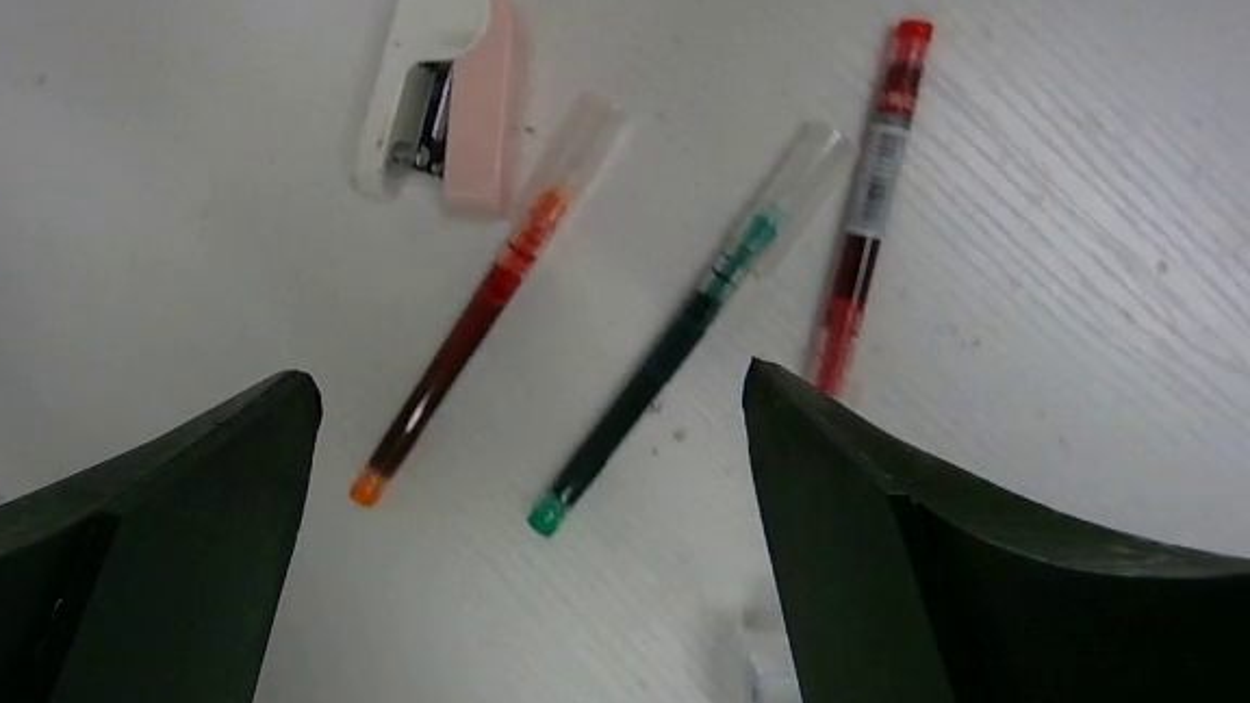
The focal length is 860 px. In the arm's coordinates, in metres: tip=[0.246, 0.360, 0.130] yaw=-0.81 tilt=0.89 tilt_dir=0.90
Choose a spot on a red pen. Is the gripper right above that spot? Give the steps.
Red pen: pixel (480, 313)
Going straight down, the gripper lands at: (601, 340)
Gap right in the image ≈ -0.034 m
Gap up in the image ≈ 0.009 m
Image right, in the arm's axes = (cos(yaw), sin(yaw)) = (cos(-0.81), sin(-0.81)) = (0.689, -0.724)
Image up, in the arm's axes = (-sin(yaw), cos(yaw)) = (0.724, 0.689)
Move = gap right · image right + gap up · image up = -0.034 · (0.689, -0.724) + 0.009 · (0.724, 0.689) = (-0.017, 0.031) m
Target = tip + move = (0.246, 0.360) + (-0.017, 0.031) = (0.229, 0.391) m
Distance to move = √((-0.017)² + 0.031²) = 0.035 m
Lined up (within 0.02 m)? 0.035 ≥ 0.02, so no
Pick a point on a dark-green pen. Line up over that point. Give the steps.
Dark-green pen: pixel (675, 335)
Going straight down, the gripper lands at: (601, 340)
Gap right in the image ≈ 0.022 m
Gap up in the image ≈ 0.003 m
Image right, in the arm's axes = (cos(yaw), sin(yaw)) = (cos(-0.81), sin(-0.81)) = (0.689, -0.724)
Image up, in the arm's axes = (-sin(yaw), cos(yaw)) = (0.724, 0.689)
Move = gap right · image right + gap up · image up = 0.022 · (0.689, -0.724) + 0.003 · (0.724, 0.689) = (0.017, -0.014) m
Target = tip + move = (0.246, 0.360) + (0.017, -0.014) = (0.263, 0.346) m
Distance to move = √(0.017² + (-0.014)²) = 0.022 m
Lined up before moving (within 0.02 m)? 0.022 ≥ 0.02, so no
